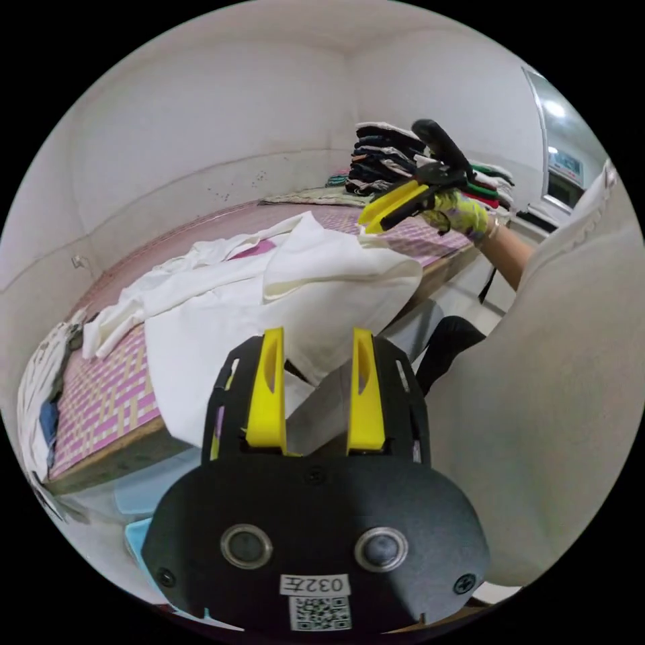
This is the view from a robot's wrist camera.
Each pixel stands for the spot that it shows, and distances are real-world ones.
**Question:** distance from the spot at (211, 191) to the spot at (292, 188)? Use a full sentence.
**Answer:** Measured in 3D, the distance from the spot at (211, 191) to the spot at (292, 188) is 80.9 centimeters.

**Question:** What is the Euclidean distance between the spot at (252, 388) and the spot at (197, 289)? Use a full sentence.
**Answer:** The distance from the spot at (252, 388) to the spot at (197, 289) is 25.9 centimeters.

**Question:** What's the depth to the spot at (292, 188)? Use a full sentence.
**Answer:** The depth of the spot at (292, 188) is 162.7 centimeters.

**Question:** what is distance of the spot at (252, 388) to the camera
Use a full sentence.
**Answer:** The spot at (252, 388) appears at a camera distance of 7.9 centimeters.

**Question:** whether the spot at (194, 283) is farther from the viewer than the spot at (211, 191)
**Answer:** No

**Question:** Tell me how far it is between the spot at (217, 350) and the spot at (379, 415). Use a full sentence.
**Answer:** Going straight from the spot at (217, 350) to the spot at (379, 415) covers 17.8 centimeters.

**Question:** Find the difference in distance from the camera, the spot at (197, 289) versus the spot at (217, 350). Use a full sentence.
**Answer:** Seen from the camera, the spot at (197, 289) lies further off than the spot at (217, 350) by about 7.2 centimeters.

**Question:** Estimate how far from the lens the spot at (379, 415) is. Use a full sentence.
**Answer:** The camera sees the spot at (379, 415) at a depth of 7.0 centimeters.

